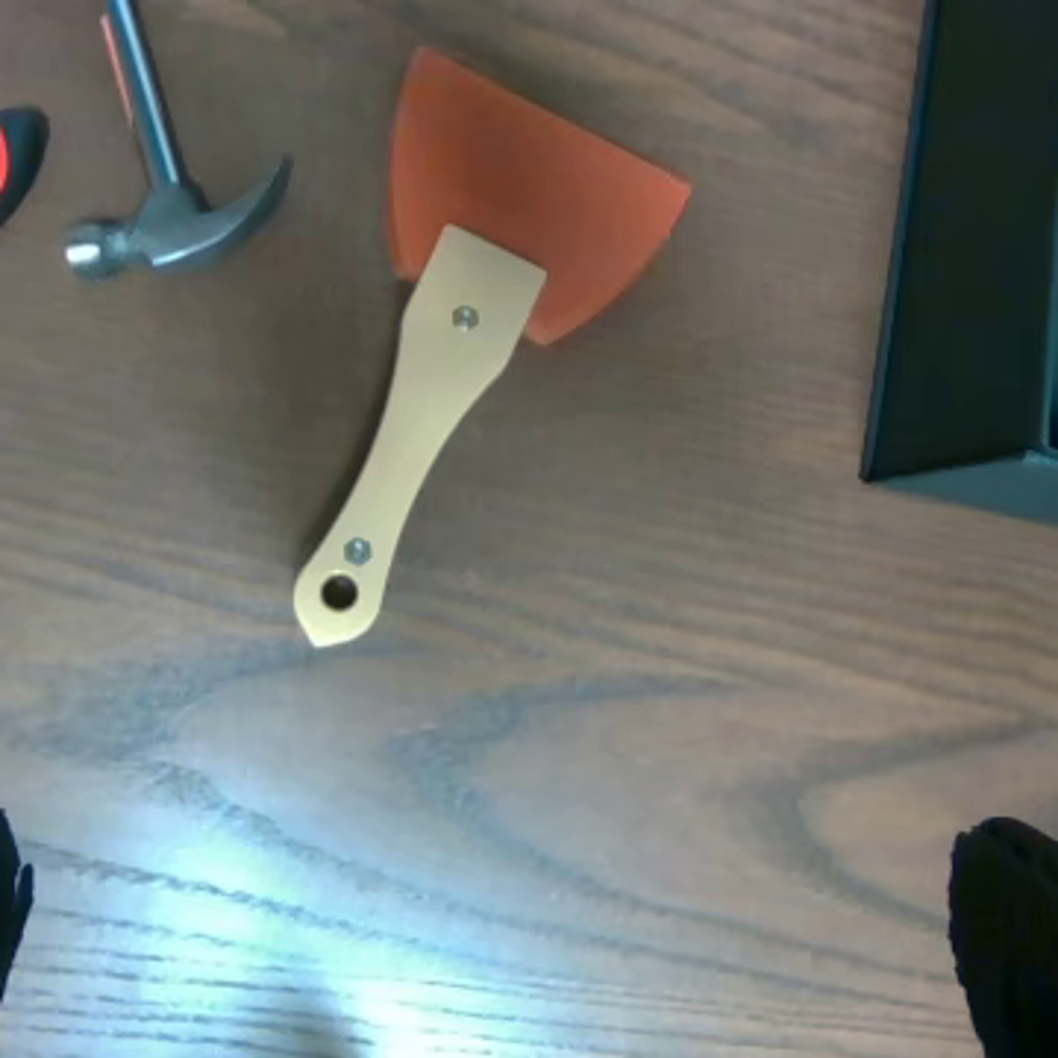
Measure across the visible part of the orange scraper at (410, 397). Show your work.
Real size: about 17.4 cm
Edges: (298, 615), (557, 115)
Size in pixels = sqrt((557 - 298)^2 + (615 - 115)^2) = 563 px
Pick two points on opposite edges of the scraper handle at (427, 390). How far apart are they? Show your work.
Real size: about 12.5 cm
Edges: (307, 632), (499, 248)
Size in pixels = sqrt((499 - 307)^2 + (632 - 248)^2) = 429 px
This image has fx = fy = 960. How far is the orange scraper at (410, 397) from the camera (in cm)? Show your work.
Distance from the camera = focal length * real size / size in pixels = 960 * 17.4 / 563 = 29.7 cm
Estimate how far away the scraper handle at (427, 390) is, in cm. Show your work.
Distance from the camera = focal length * real size / size in pixels = 960 * 12.5 / 429 = 28.0 cm
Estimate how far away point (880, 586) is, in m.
0.311
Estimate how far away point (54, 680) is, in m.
0.272
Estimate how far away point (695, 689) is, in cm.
30.0
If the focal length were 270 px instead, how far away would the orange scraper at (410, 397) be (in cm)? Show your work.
Distance from the camera = focal length * real size / size in pixels = 270 * 17.4 / 563 = 8.3 cm
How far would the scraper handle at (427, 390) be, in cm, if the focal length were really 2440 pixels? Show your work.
Distance from the camera = focal length * real size / size in pixels = 2440 * 12.5 / 429 = 71.1 cm
